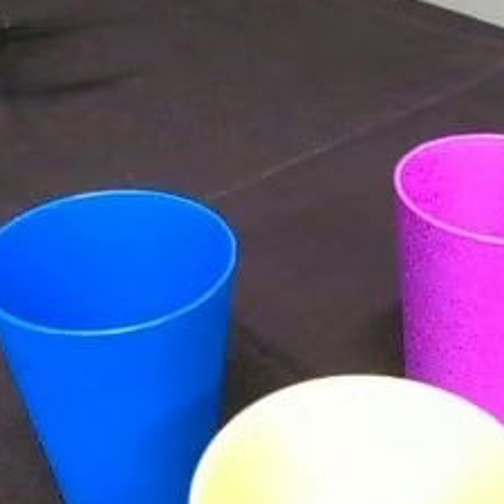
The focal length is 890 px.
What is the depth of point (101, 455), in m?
0.222
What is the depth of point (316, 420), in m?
0.179
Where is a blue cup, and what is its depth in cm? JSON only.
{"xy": [106, 285], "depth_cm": 25.5}
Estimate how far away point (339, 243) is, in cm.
37.4
